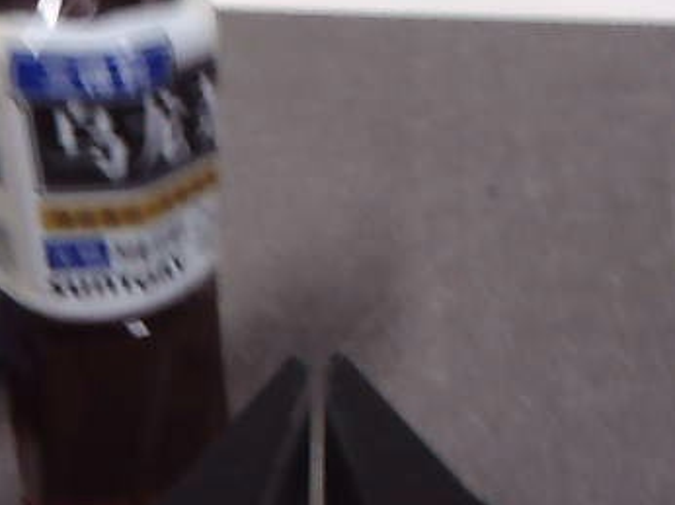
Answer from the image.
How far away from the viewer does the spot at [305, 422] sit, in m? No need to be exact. 0.11m.
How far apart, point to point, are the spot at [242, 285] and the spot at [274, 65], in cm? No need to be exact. 26cm.
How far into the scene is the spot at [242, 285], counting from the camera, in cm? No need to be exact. 39cm.
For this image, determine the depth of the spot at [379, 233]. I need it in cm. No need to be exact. 43cm.
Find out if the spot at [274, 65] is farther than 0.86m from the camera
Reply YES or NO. NO.
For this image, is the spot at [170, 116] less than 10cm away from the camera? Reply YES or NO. NO.
